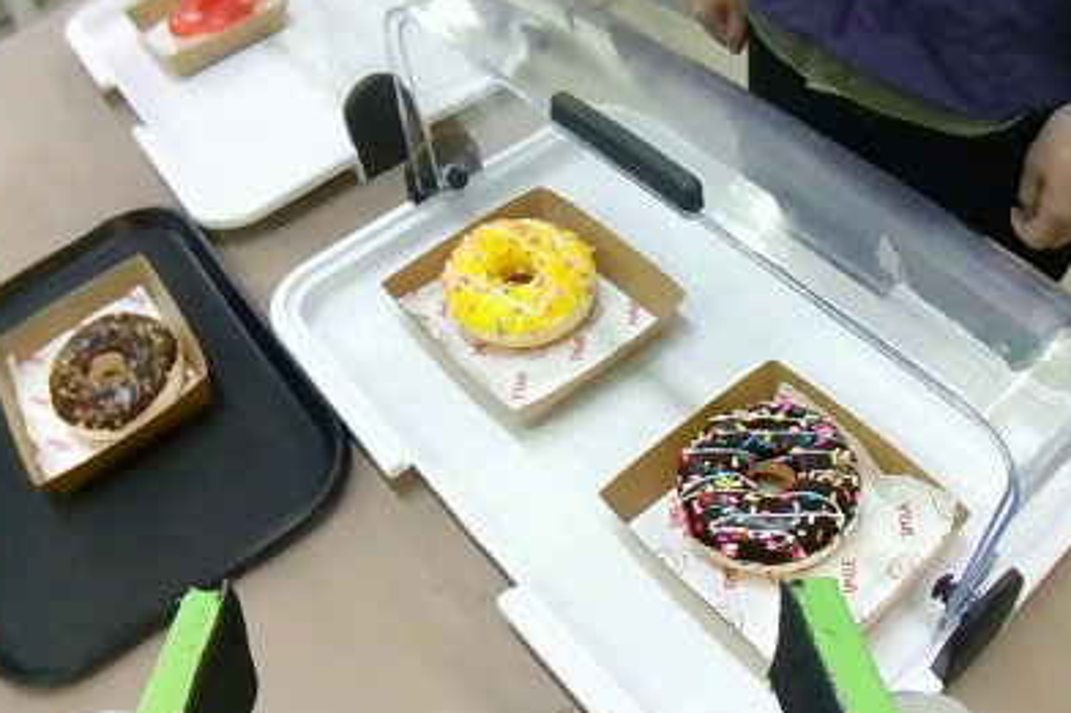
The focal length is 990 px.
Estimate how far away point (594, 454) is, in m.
0.544
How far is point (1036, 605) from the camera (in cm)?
45.6
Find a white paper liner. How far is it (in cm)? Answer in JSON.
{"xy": [905, 520], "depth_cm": 47.9}
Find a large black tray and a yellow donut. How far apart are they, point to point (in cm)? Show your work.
Large black tray: pixel (66, 580), depth ≈ 51.7 cm
Yellow donut: pixel (523, 280), depth ≈ 61.1 cm
Offset in the image plane ≈ 32.2 cm
Depth offset = 61.1 - 51.7 = 9.4 cm
Total distance = √(offset in the image plane² + depth offset²) = √(32.2² + 9.4²) = 33.5 cm
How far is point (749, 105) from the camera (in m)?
0.474
